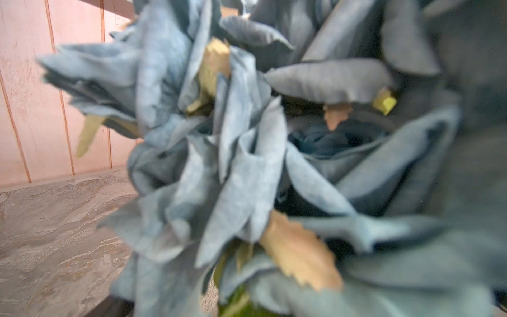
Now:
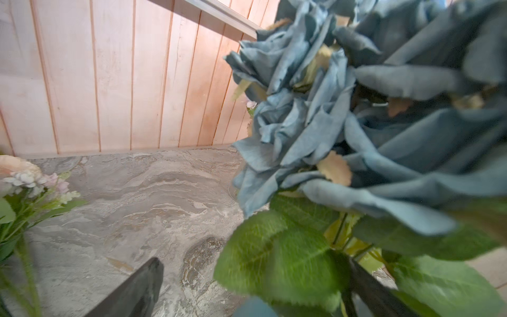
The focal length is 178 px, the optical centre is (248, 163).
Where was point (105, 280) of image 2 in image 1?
out of view
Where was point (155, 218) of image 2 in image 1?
[103, 258]
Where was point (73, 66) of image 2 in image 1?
out of view
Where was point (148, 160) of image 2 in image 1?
[95, 185]
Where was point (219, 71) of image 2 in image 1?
hidden
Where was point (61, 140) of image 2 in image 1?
out of view
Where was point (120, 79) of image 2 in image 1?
[42, 94]
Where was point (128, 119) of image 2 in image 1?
[63, 140]
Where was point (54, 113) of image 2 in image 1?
out of view
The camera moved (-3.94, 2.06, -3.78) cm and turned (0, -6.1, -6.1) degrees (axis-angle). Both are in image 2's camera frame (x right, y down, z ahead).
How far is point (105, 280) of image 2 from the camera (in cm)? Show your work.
In image 1: out of view, so can't triangulate
Estimated depth ≈ 27.1 cm
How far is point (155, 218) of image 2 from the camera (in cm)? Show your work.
In image 1: (103, 258)
Lens distortion: small, but non-square pixels can throw off triangulation
Estimated depth ≈ 37.5 cm
